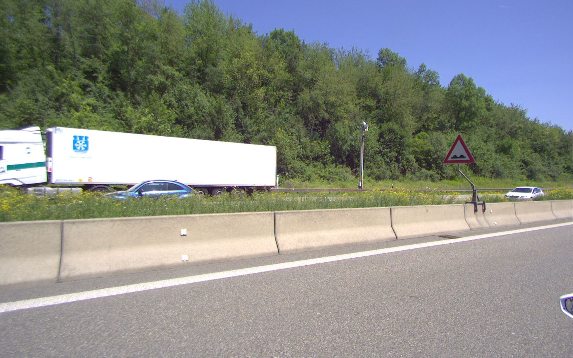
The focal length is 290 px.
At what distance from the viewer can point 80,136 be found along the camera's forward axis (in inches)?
717

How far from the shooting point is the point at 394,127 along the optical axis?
49041 mm

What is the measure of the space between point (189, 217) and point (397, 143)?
166 feet

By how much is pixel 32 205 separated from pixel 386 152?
157 ft

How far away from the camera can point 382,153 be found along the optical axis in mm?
49129

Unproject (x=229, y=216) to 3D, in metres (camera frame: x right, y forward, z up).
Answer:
(-1.14, 5.60, -0.65)

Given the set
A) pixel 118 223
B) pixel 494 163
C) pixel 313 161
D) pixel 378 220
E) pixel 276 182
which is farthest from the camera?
pixel 494 163

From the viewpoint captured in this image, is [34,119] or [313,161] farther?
[313,161]

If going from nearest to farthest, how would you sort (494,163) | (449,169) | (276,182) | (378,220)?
(378,220)
(276,182)
(449,169)
(494,163)

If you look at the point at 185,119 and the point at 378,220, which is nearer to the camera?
the point at 378,220

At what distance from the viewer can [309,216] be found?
653cm

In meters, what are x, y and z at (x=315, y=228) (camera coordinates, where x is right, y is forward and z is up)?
(0.59, 6.56, -1.02)

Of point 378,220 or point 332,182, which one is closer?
point 378,220

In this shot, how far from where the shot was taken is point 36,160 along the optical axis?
15.5 meters

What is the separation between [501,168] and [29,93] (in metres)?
82.0

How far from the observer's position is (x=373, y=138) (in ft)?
155

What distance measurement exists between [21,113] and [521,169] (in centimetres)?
9682

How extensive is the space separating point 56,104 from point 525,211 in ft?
125

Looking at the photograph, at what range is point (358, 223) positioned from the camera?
7.26 meters

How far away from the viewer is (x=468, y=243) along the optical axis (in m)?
7.27

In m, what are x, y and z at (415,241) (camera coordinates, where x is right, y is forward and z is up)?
(3.20, 7.38, -1.45)

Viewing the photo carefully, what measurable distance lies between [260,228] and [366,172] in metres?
43.2

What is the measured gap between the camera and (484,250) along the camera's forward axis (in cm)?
658
